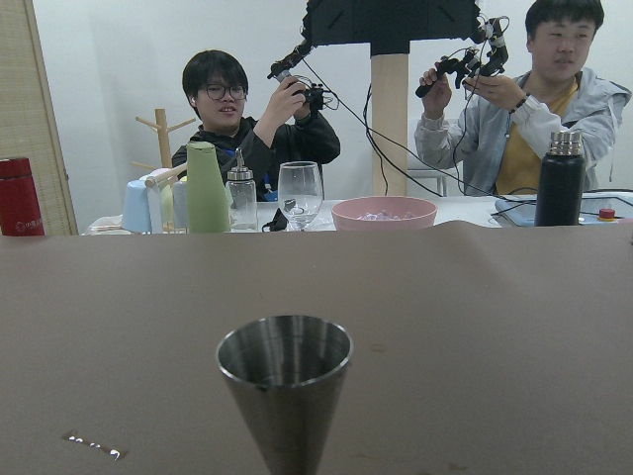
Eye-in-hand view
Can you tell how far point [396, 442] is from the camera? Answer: Approximately 27.4 cm.
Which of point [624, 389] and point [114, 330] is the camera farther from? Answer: Point [114, 330].
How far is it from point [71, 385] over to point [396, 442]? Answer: Approximately 24.3 cm.
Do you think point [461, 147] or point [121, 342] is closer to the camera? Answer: Point [121, 342].
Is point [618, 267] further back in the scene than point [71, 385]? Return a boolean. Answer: True
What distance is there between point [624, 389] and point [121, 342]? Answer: Approximately 39.3 cm.
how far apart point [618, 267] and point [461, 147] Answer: Approximately 116.4 cm.
